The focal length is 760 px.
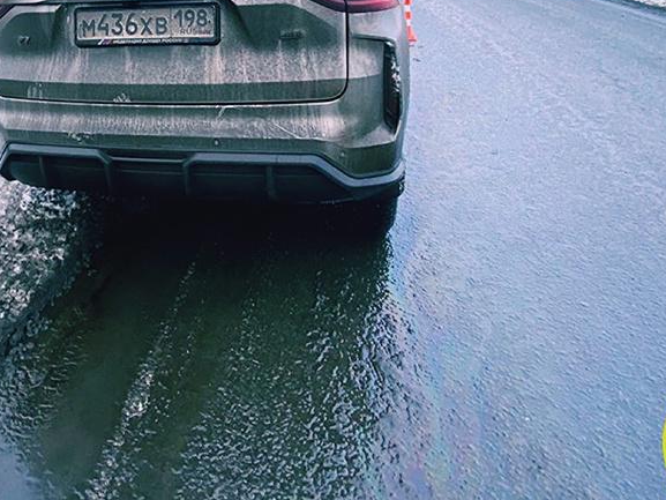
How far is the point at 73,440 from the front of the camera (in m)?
2.30

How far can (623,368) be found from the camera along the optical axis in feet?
9.94

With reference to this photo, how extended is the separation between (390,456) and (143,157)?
4.82 ft

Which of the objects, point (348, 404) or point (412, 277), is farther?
point (412, 277)

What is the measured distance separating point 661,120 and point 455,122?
160 centimetres

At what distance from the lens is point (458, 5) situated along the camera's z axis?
1331 cm

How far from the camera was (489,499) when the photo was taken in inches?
90.4

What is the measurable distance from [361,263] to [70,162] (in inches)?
58.1

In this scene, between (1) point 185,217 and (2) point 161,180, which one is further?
(1) point 185,217

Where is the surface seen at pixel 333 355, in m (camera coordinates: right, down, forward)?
(-0.01, 0.39, 2.95)

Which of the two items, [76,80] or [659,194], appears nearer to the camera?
[76,80]

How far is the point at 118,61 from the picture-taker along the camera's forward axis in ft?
9.62

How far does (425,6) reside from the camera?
514 inches

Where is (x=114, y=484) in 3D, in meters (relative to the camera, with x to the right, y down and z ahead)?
(-0.63, 0.68, 2.15)

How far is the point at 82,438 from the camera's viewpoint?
232 cm

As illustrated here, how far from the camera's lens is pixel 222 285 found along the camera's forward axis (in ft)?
11.2

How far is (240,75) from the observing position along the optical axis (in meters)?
2.89

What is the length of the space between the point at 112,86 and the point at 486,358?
5.83 feet

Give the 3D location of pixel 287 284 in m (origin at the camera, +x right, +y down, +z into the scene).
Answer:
(-0.21, 0.16, 3.48)

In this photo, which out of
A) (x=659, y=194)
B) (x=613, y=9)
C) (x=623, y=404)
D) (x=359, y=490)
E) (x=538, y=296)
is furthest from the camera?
(x=613, y=9)

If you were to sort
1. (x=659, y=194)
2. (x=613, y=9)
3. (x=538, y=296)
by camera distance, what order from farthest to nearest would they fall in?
(x=613, y=9)
(x=659, y=194)
(x=538, y=296)

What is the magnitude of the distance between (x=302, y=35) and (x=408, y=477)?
159 cm

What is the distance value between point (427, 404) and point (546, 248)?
1.61 metres
